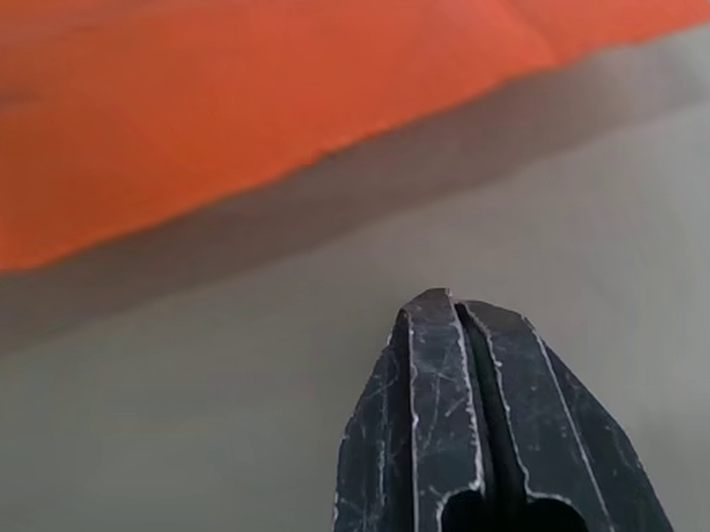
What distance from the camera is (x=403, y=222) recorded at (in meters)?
0.109

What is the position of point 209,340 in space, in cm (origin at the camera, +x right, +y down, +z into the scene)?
(-2.2, 1.1, 10.0)

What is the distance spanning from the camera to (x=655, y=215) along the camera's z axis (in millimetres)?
113

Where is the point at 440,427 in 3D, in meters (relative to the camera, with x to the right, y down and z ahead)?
(0.008, 0.016, 0.063)

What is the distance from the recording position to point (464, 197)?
11.2 centimetres

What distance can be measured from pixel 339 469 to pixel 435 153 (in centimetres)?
6.4

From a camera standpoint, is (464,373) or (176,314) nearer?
(464,373)

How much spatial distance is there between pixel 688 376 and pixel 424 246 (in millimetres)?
48

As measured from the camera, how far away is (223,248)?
0.347ft

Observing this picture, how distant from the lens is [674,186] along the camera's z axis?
0.115 metres

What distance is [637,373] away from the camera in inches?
3.91

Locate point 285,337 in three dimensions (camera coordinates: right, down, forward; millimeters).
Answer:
(-10, 11, 100)

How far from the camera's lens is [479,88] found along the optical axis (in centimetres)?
11.4

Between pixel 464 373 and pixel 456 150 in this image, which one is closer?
pixel 464 373

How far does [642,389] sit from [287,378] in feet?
0.182

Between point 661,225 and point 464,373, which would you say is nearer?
point 464,373

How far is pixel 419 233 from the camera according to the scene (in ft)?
0.357

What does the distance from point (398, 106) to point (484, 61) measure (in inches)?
0.75

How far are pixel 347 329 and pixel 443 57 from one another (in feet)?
0.173

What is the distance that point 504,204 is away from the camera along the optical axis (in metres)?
0.112
